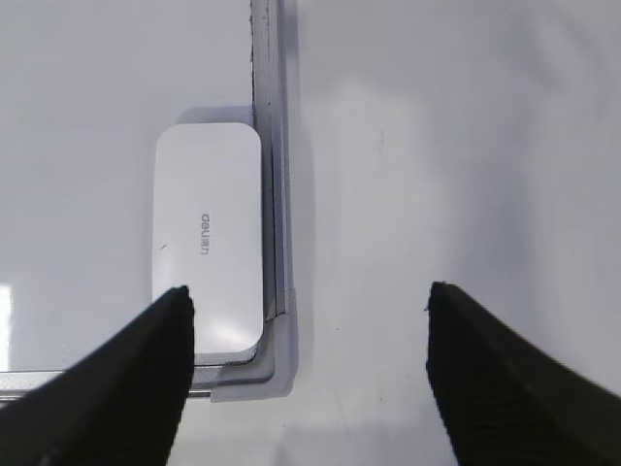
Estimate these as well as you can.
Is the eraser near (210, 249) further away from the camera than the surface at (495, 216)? no
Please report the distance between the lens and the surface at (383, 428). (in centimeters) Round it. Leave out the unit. 30
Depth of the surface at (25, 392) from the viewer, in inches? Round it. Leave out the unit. 11
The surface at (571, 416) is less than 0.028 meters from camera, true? no
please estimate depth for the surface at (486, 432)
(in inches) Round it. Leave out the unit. 3
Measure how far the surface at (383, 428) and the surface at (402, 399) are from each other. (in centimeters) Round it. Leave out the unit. 2
